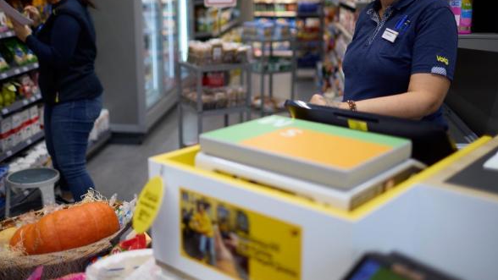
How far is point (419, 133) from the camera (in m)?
1.201
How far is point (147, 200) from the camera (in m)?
1.140
